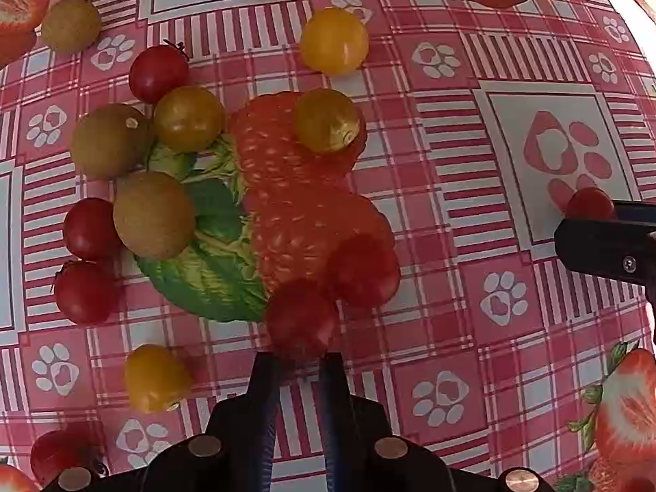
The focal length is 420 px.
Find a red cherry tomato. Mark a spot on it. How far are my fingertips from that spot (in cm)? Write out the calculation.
Where the fingertips would meet: pixel (298, 367), depth ≈ 13.1 cm
Red cherry tomato: pixel (301, 319), depth ≈ 11.1 cm
Forward = object depth - fingertip depth = 11.1 - 13.1 = -2.0 cm
Right of the fingertips ≈ 0.1 cm
Down from the fingertips ≈ -1.8 cm
Distance = √(forward² + right² + down²) = √((-2.0)² + 0.1² + (-1.8)²) = 2.7 cm
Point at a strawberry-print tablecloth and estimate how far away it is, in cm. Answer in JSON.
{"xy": [432, 172], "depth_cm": 13.1}
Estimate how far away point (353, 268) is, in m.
0.116
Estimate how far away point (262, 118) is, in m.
0.129
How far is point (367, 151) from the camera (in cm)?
13.2
